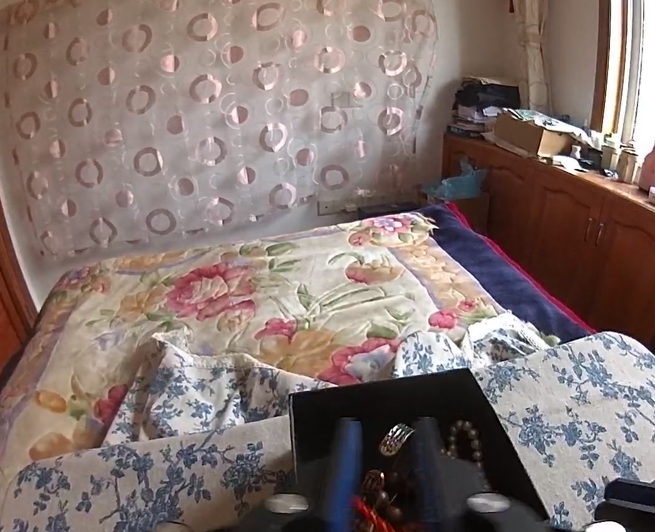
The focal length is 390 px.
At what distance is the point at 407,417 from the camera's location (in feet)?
0.808

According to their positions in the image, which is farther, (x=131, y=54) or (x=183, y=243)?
(x=183, y=243)

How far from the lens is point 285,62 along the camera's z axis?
1.701 metres

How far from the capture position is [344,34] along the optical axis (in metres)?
1.694

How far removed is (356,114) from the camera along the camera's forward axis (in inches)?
74.90

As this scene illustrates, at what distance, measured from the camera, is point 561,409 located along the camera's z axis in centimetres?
26.6

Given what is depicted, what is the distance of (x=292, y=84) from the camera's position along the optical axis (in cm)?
176.4

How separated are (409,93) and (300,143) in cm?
63.4

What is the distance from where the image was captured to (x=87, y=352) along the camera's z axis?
79.4cm

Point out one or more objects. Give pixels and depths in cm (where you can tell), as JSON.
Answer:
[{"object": "floral blanket", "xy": [263, 296], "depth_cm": 100.2}, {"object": "silver ring", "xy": [397, 439]}, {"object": "black open box", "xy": [388, 409], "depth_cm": 24.3}, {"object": "cluttered wooden cabinet", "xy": [607, 209], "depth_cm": 112.0}]

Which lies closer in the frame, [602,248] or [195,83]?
[602,248]

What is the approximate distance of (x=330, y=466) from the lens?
8.8 centimetres

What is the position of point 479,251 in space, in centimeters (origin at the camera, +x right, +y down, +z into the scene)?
(47.4, -5.6, 115.2)

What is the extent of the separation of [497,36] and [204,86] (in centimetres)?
163.8

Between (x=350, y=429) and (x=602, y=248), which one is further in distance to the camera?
(x=602, y=248)

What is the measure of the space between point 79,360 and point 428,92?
1.998m

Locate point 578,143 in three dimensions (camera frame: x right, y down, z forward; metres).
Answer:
(1.087, -0.614, 1.415)

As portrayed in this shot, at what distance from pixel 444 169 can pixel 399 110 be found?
45.5cm
